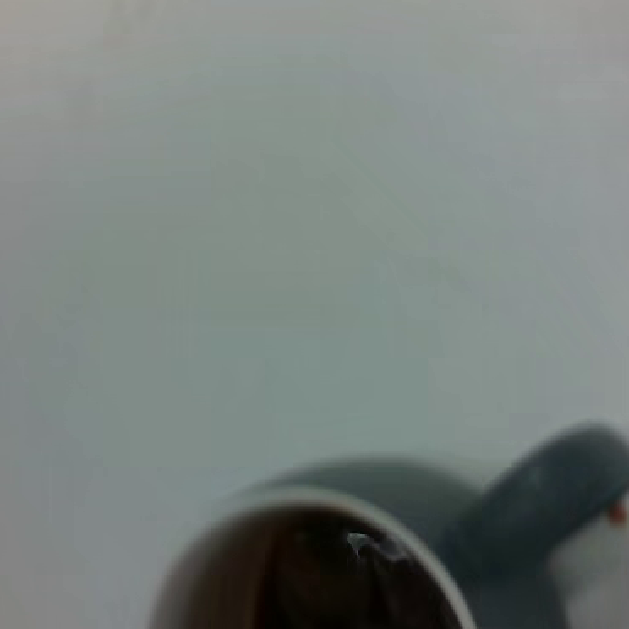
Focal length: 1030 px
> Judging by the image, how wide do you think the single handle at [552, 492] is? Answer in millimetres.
Roughly 19 millimetres.
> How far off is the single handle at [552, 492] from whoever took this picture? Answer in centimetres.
Roughly 21.5 centimetres.
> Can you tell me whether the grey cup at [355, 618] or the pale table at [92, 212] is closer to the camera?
The grey cup.
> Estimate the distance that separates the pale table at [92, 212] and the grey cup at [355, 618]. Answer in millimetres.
Roughly 157 millimetres.
